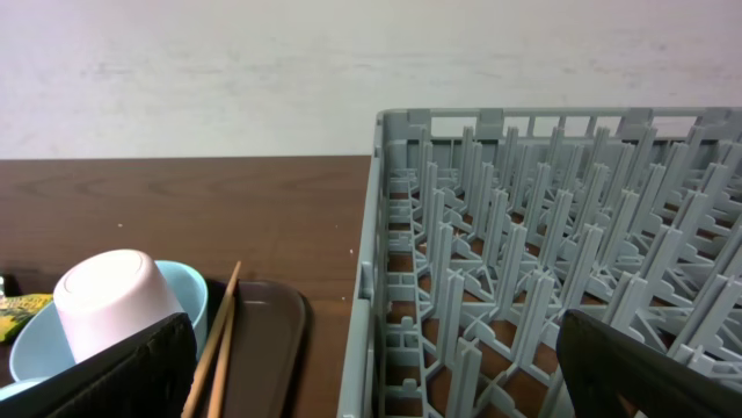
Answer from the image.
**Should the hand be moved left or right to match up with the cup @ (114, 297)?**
Left

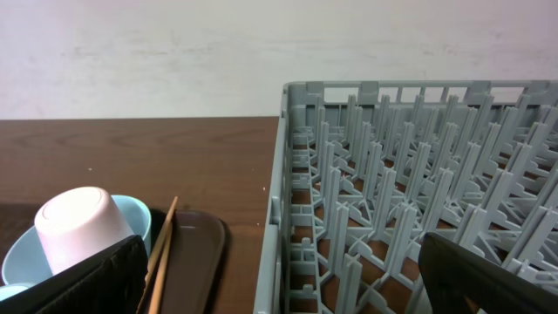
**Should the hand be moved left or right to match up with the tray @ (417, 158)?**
Right

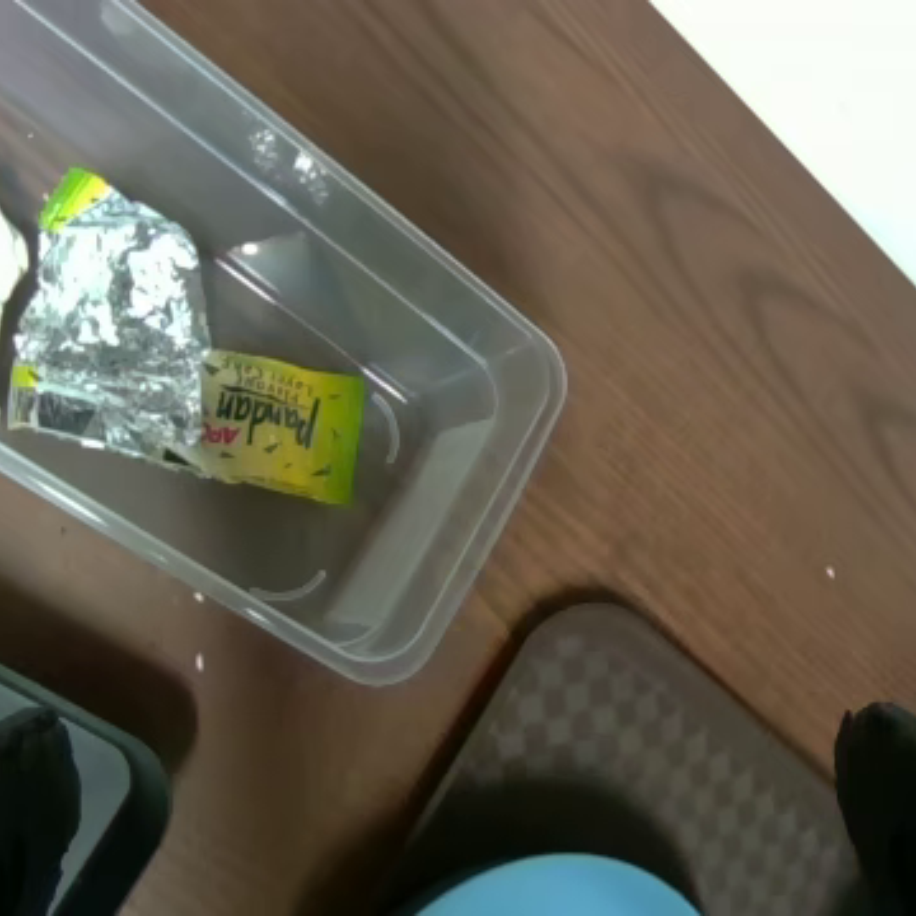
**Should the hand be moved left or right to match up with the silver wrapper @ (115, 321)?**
Left

